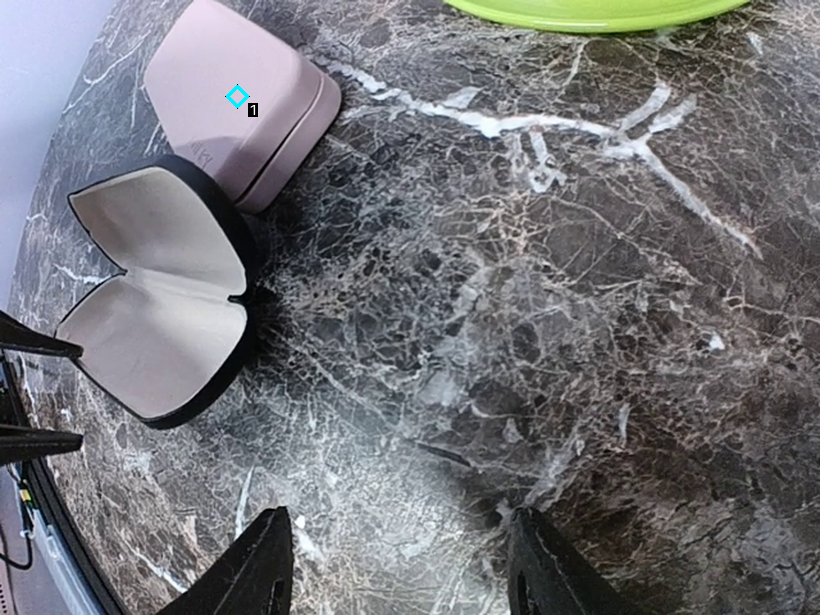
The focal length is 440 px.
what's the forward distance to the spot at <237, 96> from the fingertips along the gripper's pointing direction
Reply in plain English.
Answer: Along the gripper's pointing direction, the spot at <237, 96> lies ahead of the fingertips by 11.1 cm.
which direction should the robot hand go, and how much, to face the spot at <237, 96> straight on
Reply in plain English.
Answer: The horizontal and vertical correction to target the spot at <237, 96> is 6.4 cm to the left and 9.7 cm up.
